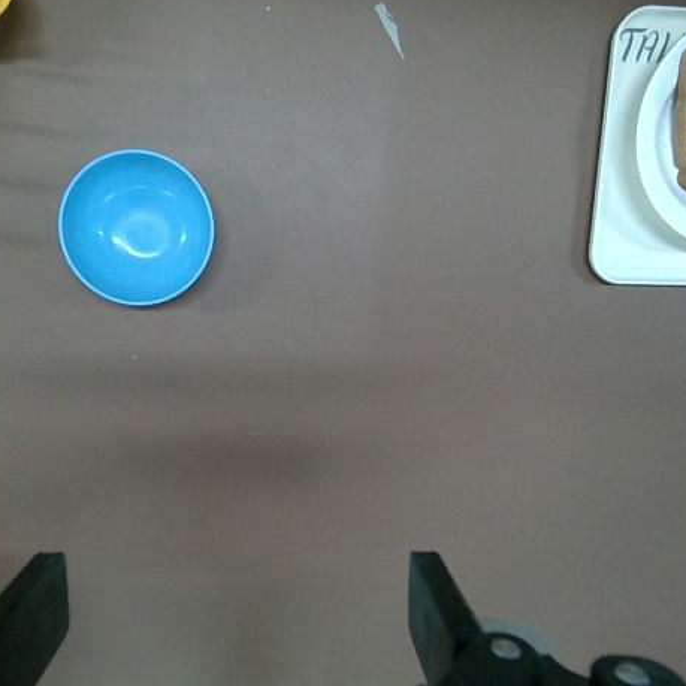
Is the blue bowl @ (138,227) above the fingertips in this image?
Yes.
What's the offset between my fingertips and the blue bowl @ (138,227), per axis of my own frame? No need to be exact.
12 centimetres left / 14 centimetres up / 40 centimetres forward.
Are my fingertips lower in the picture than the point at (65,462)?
Yes.
